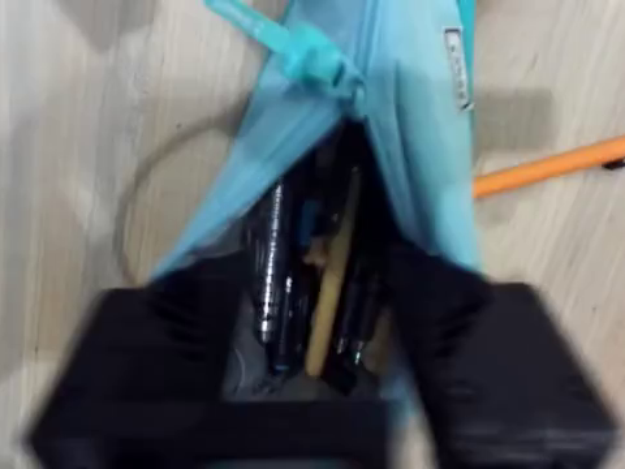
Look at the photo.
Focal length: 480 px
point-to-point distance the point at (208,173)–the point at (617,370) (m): 0.255
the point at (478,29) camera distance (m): 0.226
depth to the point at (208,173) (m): 0.255
